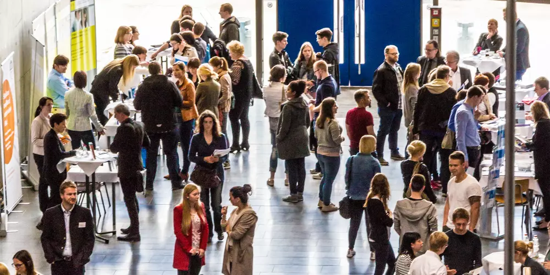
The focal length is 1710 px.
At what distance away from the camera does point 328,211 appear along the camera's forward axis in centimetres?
2031

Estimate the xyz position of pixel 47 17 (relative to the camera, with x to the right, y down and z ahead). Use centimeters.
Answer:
(-332, -175, 2498)

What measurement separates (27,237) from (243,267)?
4.89 m

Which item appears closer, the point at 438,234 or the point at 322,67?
the point at 438,234

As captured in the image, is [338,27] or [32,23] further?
[338,27]

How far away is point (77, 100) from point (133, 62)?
2.40 m

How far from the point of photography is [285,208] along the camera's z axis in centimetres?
2066

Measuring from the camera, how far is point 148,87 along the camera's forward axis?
2112cm

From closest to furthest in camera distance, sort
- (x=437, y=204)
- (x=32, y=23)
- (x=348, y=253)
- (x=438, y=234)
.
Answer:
(x=438, y=234) < (x=348, y=253) < (x=437, y=204) < (x=32, y=23)

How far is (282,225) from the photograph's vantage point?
19469mm

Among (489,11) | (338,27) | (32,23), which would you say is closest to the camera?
(32,23)

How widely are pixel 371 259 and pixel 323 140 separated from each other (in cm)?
259

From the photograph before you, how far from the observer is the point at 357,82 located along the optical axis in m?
33.8

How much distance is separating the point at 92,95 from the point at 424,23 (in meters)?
23.0

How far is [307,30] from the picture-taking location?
33281 millimetres

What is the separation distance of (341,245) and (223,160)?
5.09 feet

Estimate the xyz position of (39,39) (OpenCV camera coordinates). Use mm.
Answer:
(-3346, -1397, 24406)

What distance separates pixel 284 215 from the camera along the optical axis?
20.2 meters

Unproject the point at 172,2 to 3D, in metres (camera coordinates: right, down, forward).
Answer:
(-3.22, -4.24, 53.91)

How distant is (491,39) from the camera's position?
2928 cm

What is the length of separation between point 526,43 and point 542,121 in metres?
11.3

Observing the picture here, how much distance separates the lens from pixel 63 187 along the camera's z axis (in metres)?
14.4
